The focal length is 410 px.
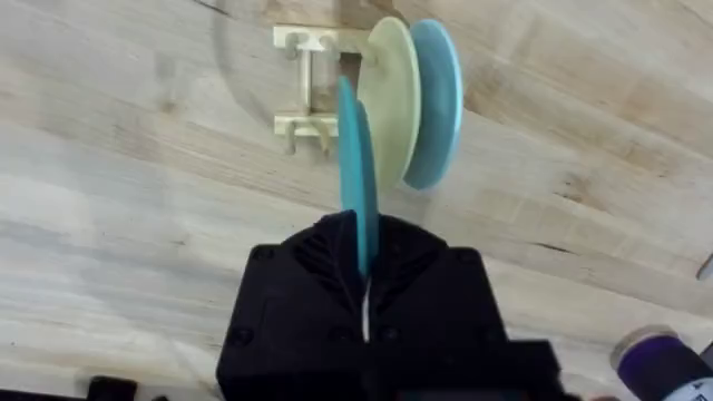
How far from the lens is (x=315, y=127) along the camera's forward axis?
33.1cm

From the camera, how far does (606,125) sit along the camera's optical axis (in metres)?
0.386

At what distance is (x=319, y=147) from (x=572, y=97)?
0.761ft

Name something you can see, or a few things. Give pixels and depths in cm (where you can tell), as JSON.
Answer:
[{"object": "turquoise-blue plate", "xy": [357, 183]}, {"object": "cream-green plate", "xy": [392, 95], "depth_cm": 25.7}, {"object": "rack", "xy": [303, 86], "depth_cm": 32.4}, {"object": "light blue plate", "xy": [438, 100], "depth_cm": 25.0}]

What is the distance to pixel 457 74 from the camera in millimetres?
231

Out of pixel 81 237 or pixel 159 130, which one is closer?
pixel 159 130

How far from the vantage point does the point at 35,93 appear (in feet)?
0.999

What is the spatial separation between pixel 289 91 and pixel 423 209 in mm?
171

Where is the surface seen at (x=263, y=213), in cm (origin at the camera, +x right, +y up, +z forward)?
(-9.1, -1.8, 38.0)

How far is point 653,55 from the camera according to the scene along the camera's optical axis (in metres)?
0.359

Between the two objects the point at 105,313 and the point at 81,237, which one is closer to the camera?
the point at 81,237

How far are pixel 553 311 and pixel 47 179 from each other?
544 mm

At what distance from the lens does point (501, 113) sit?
36.5 cm

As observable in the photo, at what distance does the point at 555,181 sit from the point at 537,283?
0.443ft

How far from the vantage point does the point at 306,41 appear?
0.299 meters

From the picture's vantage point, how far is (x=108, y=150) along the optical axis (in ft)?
1.091

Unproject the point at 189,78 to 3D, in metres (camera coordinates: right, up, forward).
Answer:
(-0.132, 0.090, 0.315)
